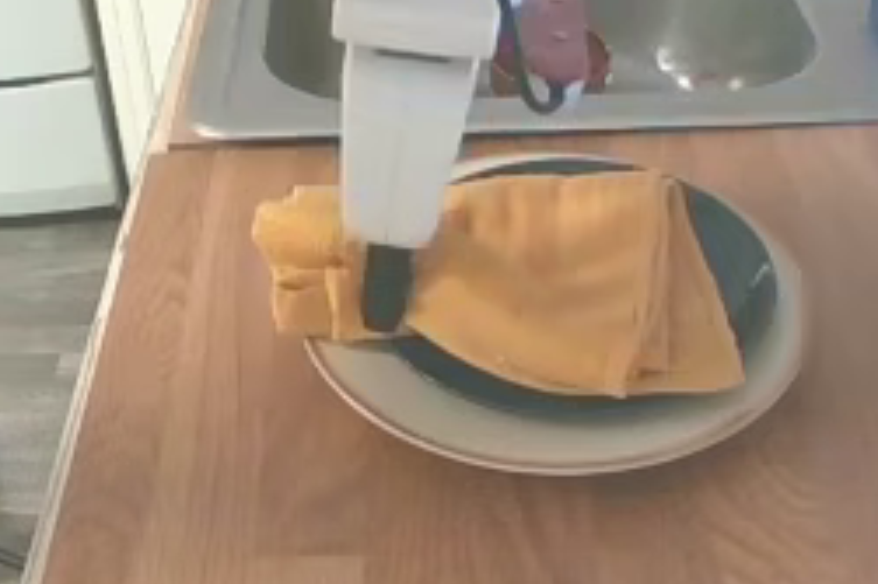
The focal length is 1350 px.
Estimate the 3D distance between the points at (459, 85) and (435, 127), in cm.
1.8
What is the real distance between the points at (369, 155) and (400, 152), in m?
0.012
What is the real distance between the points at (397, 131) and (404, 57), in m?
0.029
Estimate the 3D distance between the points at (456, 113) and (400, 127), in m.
0.022
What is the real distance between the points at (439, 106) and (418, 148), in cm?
1.8
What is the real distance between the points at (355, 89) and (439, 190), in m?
0.051
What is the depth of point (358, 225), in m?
0.532
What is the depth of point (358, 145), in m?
0.520
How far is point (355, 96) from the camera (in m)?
0.517
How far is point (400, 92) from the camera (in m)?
0.514
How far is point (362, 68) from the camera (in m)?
0.519
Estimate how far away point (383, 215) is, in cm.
52.8
